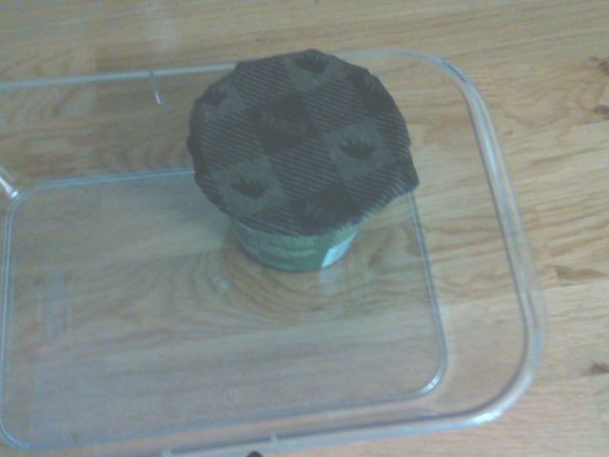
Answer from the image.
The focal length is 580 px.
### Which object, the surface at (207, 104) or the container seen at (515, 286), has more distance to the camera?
the container seen at (515, 286)

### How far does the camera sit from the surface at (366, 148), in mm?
249mm

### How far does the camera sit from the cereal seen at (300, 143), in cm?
24.9cm

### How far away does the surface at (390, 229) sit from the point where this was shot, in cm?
33.2cm

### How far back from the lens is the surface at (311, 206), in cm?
23.7cm

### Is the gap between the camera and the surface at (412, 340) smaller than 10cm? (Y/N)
N

